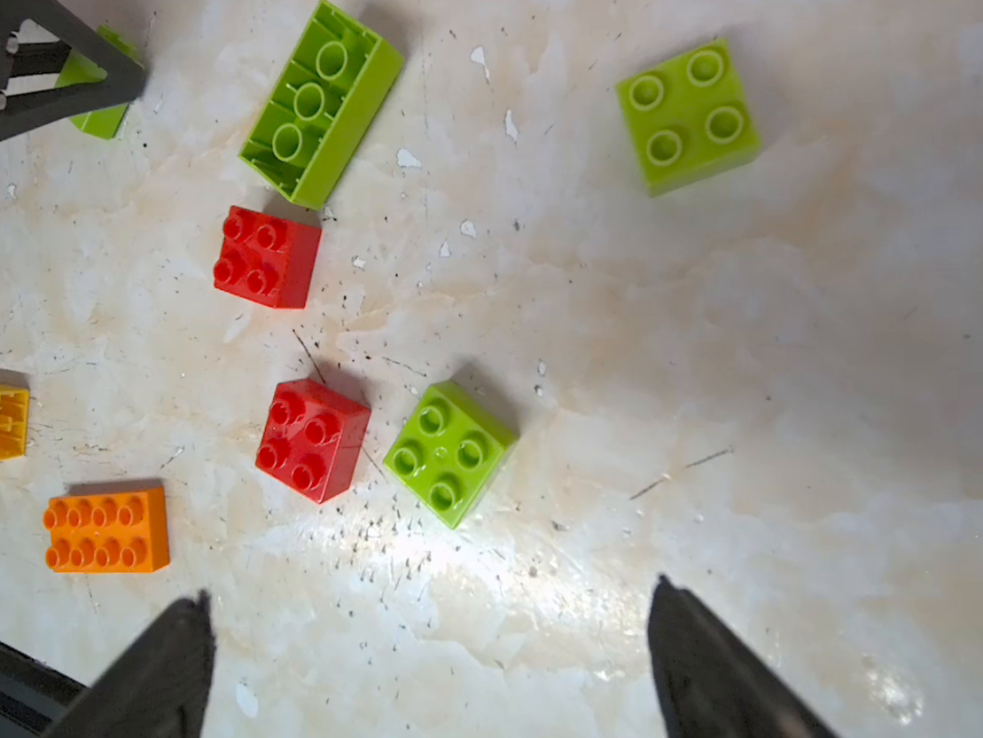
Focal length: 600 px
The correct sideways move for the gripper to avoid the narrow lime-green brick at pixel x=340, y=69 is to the right.
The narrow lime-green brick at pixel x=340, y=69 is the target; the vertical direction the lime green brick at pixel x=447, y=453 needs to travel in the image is up.
